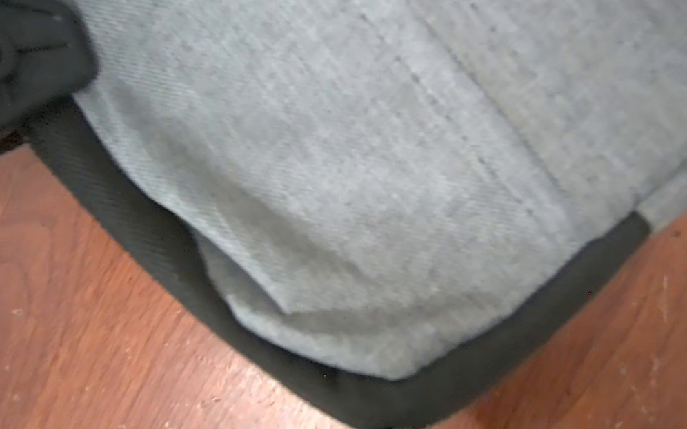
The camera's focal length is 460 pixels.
1. what's the real distance pixel (70, 427) to pixel (664, 422)
Use m. Format: JSON
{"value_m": 0.171}
2. What distance is there between pixel (252, 135) and pixel (102, 172) (m)? Format: JSON
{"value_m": 0.040}
3. From the camera's point of view, which is nearer: pixel (661, 97) or pixel (221, 386)? Format: JSON
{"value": "pixel (661, 97)"}
4. If I'm looking through this camera, how far away is pixel (102, 172) (m)? Format: JSON
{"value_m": 0.121}
5. Camera distance of pixel (70, 427) (m)? Format: JSON
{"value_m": 0.158}
6. Tell me the distance between the camera and pixel (252, 135). Use m. Format: JSON
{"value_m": 0.106}
7. Roughly how far is pixel (661, 97) from pixel (51, 82) in the actual scene (m)? Format: JSON
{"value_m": 0.130}
8. Less than 0.2 m from the camera: is that where pixel (664, 422) is? Format: JSON
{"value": true}
